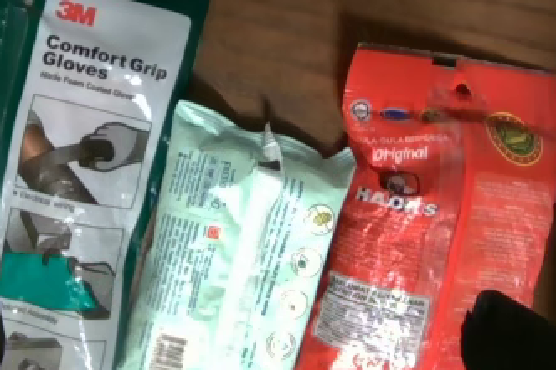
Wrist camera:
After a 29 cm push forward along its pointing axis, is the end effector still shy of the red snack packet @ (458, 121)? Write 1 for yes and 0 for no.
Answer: 0
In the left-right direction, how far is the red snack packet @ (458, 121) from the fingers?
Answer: right 10 cm
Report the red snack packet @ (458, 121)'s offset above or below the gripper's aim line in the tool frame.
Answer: down 3 cm
